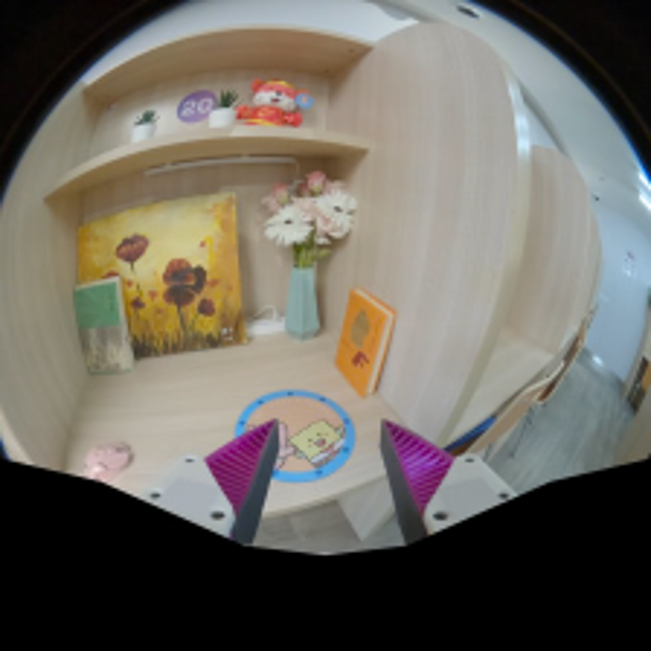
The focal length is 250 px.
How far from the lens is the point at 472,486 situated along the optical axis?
6.9cm

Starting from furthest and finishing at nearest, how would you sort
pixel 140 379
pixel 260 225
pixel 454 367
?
pixel 260 225, pixel 140 379, pixel 454 367

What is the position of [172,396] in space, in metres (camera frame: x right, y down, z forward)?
(-0.332, 0.156, 0.463)

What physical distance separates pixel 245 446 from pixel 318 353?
541mm

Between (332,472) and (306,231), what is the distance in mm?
475

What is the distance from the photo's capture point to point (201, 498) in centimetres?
6.7

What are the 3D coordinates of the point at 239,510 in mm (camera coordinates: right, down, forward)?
(-30, 65, 67)

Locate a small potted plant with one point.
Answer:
(143, 126)

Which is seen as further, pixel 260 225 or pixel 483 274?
pixel 260 225

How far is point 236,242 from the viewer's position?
1.894 feet

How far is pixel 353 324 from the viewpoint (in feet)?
1.72

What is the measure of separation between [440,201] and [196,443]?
551 mm

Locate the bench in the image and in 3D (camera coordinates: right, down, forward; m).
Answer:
(204, 408), at (-0.244, 0.169, 0.452)

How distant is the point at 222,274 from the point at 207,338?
0.559ft

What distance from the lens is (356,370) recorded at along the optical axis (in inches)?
20.56

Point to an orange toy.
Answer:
[268,106]

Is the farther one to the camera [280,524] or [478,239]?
[280,524]

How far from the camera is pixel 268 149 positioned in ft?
1.49

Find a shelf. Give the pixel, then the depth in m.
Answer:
(204, 146), 0.349 m

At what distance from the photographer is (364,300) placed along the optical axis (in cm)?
48.6

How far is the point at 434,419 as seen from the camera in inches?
14.85

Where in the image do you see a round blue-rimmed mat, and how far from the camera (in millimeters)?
(294, 434), 421 millimeters
